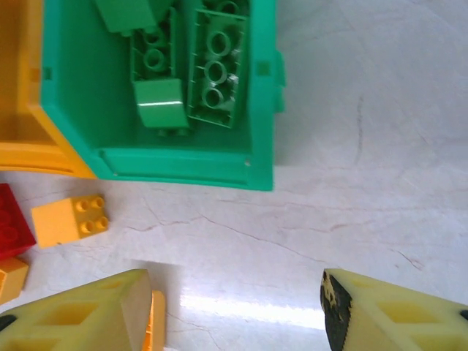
required lateral move for the yellow-orange lego at pixel (70, 219): left
required lateral move for the orange bin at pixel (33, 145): left
fingers to the orange bin forward along the gripper's pointing direction (mm): 116
